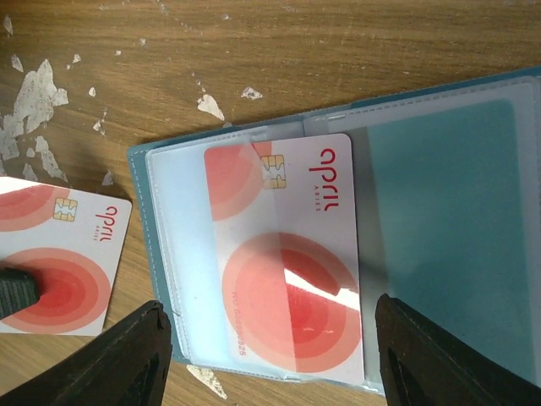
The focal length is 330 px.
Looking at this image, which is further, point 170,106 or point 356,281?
point 170,106

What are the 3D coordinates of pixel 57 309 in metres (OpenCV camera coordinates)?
(-0.110, 0.054, 0.168)

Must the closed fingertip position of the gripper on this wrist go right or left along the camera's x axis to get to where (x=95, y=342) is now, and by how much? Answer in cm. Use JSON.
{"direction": "left", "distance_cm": 3.7}

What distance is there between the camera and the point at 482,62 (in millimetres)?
92

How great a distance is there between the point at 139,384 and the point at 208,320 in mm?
64

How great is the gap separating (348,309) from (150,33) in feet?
0.442

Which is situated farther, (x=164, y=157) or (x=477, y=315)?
(x=164, y=157)

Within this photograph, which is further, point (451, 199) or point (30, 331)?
point (30, 331)

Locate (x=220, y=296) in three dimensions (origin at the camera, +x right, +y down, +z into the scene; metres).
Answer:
(-0.022, 0.039, 0.139)

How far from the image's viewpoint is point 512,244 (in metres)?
0.097

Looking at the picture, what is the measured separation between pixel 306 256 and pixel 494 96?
74 mm

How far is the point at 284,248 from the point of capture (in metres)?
0.120

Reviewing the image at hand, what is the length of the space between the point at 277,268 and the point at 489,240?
6.9cm

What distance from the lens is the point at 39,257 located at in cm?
15.5

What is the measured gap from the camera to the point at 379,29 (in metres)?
0.102

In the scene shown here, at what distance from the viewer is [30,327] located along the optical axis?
16.9 centimetres

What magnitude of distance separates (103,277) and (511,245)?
17.4cm

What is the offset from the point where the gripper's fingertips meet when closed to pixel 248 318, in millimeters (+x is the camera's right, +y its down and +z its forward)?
(-10, 13, 38)

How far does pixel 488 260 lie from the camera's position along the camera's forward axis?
10.0cm

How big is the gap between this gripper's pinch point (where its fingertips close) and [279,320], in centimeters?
3.4

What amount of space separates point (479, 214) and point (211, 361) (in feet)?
0.403

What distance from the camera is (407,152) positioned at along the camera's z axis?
0.102 meters

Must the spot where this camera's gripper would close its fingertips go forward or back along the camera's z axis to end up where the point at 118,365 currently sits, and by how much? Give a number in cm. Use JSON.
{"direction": "back", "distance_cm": 2.6}

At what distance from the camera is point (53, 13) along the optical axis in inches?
6.22

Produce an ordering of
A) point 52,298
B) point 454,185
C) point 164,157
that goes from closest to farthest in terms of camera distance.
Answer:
point 454,185
point 164,157
point 52,298

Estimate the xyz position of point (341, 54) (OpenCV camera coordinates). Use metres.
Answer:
(0.023, -0.049, 0.108)

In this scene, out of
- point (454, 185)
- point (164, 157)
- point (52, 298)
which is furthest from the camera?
point (52, 298)
